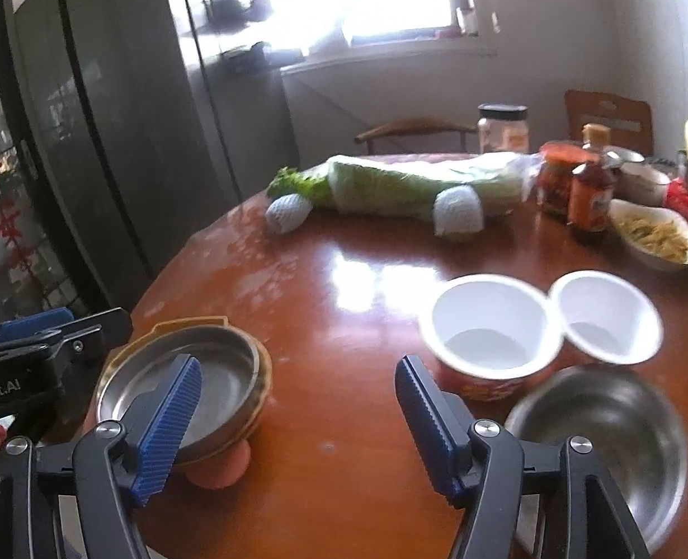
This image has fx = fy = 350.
viewer distance to the spot at pixel 533,249 ... 39.0 cm.
the spot at pixel 276,135 distance to camera ... 125.5 cm.
the spot at pixel 533,249 to the spot at pixel 258,78 dist ... 113.0 cm.
3D dist the spot at pixel 76,471 to the spot at pixel 276,135 ... 136.5 cm.
